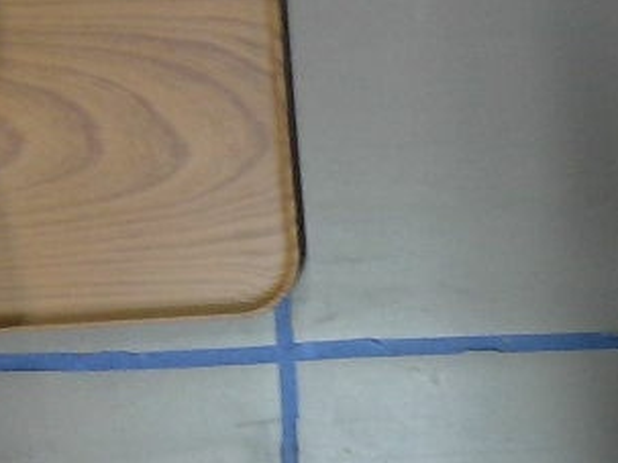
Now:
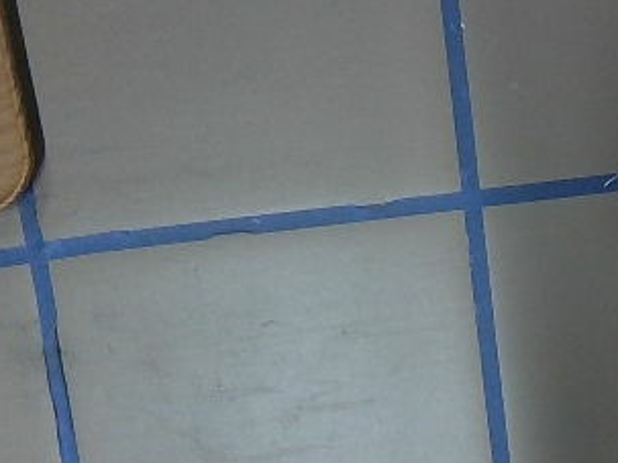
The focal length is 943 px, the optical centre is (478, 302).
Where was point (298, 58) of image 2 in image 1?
[566, 187]
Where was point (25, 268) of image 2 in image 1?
[273, 366]
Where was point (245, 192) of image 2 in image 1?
[498, 312]
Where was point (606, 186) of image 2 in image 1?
out of view
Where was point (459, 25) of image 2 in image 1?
out of view
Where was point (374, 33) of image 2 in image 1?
out of view
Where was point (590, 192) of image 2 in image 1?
out of view
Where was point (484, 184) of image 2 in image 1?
out of view
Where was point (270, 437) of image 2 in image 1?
out of view
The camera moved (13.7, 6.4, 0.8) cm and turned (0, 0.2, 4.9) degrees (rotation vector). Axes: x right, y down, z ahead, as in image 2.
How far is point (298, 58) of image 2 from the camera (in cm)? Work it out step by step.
Match in image 1: (566, 187)
Lens distortion: small
Corrected for the turn = (566, 187) rotated by (0, -0.2, -4.9) degrees = (553, 180)
Parallax in x = 553 − 298 = 255 px
Pixels from centre = 553 − 478 = 75 px
Depth = (focal length × move right − pixels from centre × move ahead) / parallax = (943 × 13.7 − 75 × 0.8) / 255 = (12919.1 − 60) / 255 = 12859.1 / 255 = 50.4 cm
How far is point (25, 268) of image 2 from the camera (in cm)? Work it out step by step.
Match in image 1: (273, 366)
Lens distortion: small
Corrected for the turn = (273, 366) rotated by (0, -0.2, -4.9) degrees = (276, 383)
Parallax in x = 276 − 25 = 251 px
Pixels from centre = 276 − 478 = -202 px
Depth = (focal length × move right − pixels from centre × move ahead) / parallax = (943 × 13.7 − (-202) × 0.8) / 251 = (12919.1 − (-161.6)) / 251 = 13080.7 / 251 = 52.1 cm
